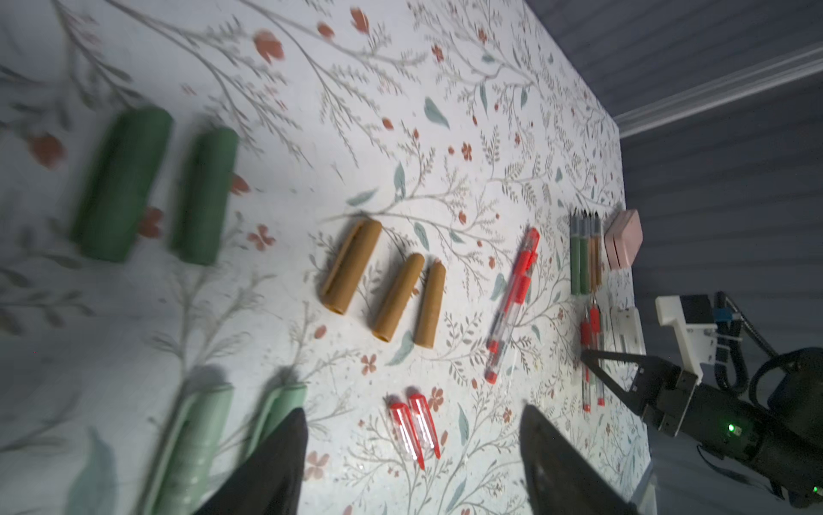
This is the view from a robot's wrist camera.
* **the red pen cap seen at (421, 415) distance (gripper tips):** 11 cm.
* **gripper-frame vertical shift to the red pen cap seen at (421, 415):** Down: 9 cm.
